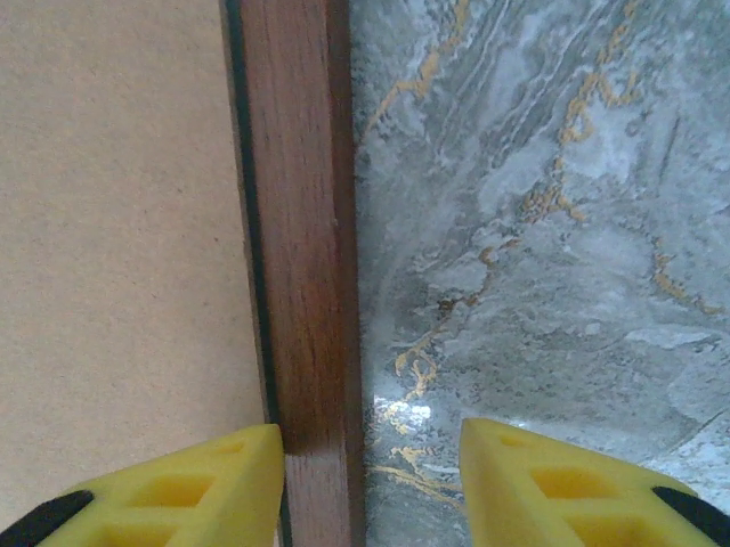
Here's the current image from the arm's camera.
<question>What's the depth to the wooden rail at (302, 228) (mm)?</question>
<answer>86 mm</answer>
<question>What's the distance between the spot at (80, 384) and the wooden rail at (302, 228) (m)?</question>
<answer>0.080 m</answer>
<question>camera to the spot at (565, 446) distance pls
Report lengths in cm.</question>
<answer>7.6 cm</answer>
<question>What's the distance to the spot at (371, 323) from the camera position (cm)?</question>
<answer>10.1 cm</answer>
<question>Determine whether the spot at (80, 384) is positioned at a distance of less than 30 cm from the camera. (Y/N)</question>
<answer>Y</answer>
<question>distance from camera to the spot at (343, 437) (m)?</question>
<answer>0.096 m</answer>
